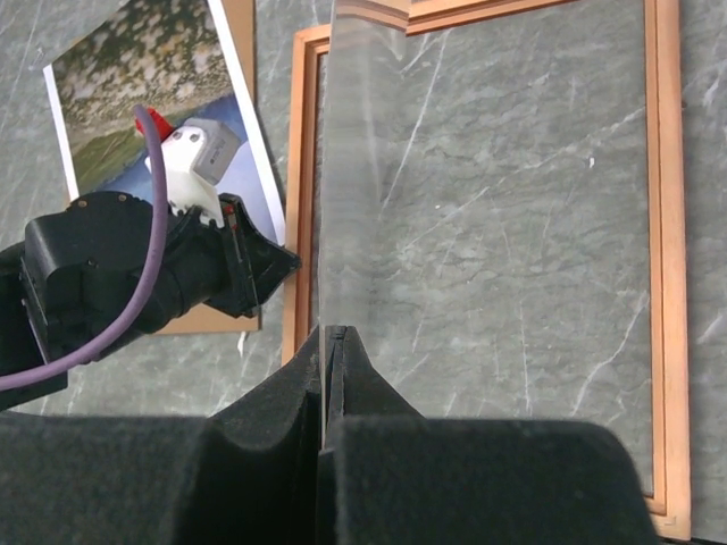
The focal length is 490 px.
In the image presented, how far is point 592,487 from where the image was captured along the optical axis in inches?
1.22

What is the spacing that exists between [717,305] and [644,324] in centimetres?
4.8

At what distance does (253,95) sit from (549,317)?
0.38 meters

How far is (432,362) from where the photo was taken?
0.44 m

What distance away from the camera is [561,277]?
15.76 inches

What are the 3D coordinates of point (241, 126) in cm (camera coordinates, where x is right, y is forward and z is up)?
(-13.4, 53.7, 16.0)

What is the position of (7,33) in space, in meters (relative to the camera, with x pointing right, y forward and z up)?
(-0.551, 0.741, 0.369)

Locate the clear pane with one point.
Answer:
(347,170)

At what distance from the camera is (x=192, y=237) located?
0.36 metres

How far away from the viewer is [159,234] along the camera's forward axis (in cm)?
27.5

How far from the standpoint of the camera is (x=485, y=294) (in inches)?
16.68

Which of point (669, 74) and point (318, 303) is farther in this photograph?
point (318, 303)

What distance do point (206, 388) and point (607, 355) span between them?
0.40m

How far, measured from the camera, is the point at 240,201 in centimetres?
37.5

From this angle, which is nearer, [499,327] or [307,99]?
[499,327]

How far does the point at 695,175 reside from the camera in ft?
1.21

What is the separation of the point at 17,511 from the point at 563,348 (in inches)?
16.20

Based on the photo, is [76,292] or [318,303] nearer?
[76,292]
